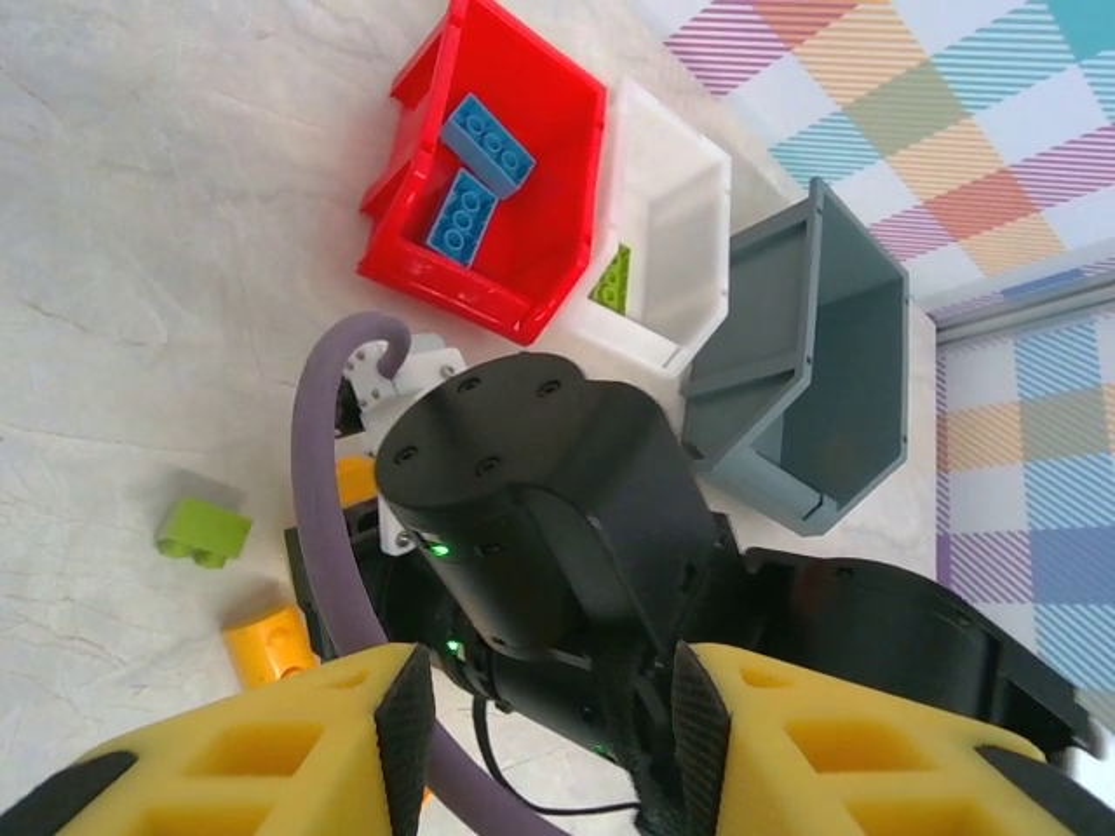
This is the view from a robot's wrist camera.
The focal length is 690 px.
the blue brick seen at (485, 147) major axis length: 62 mm
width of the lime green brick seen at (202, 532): 34 mm
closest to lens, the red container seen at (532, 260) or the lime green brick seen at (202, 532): the lime green brick
